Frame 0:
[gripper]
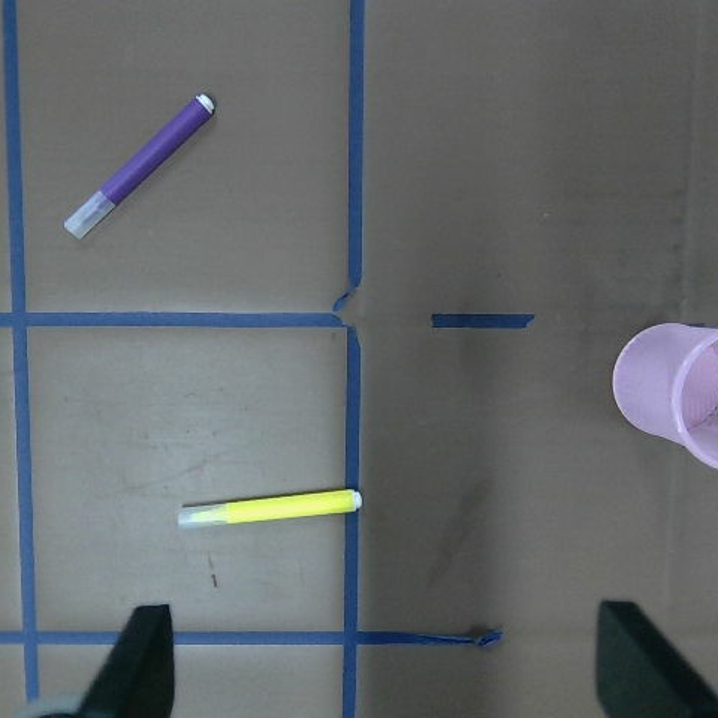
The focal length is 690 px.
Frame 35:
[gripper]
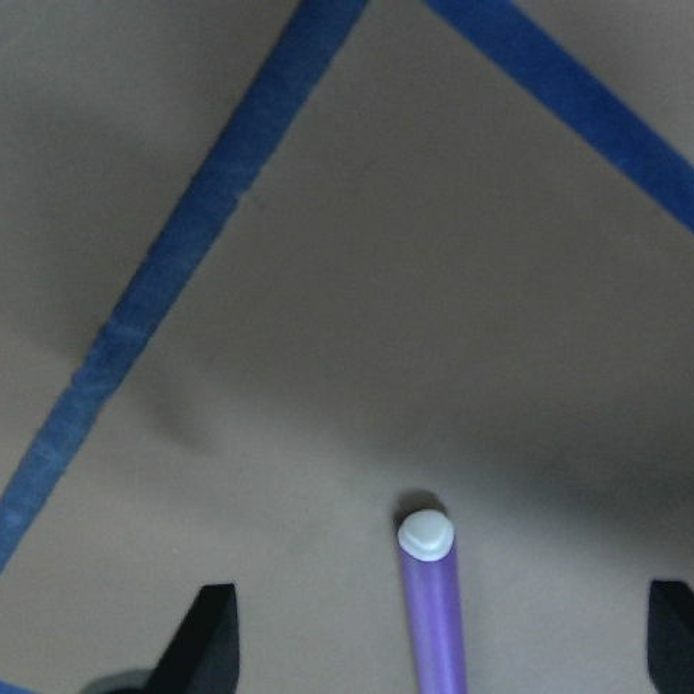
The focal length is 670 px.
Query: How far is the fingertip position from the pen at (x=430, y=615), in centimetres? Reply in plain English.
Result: About 4.0 cm from the pen at (x=430, y=615).
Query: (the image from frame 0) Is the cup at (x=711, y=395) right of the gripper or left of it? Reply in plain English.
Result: My answer: right.
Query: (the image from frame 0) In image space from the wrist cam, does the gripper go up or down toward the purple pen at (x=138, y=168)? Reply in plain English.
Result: It has to go up to point at the purple pen at (x=138, y=168).
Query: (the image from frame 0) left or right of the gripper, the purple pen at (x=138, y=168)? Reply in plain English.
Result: I'm going with left.
